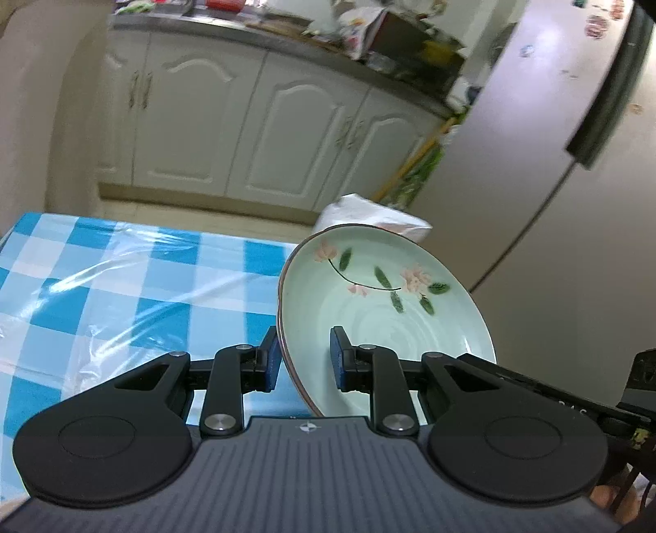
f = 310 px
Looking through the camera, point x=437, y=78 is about 1.088 m away.
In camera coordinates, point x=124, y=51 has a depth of 0.661 m.
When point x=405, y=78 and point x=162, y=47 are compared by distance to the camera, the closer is point x=162, y=47.
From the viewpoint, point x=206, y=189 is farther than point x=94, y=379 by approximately 0.950 m.
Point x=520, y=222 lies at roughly 0.578 m from the camera.
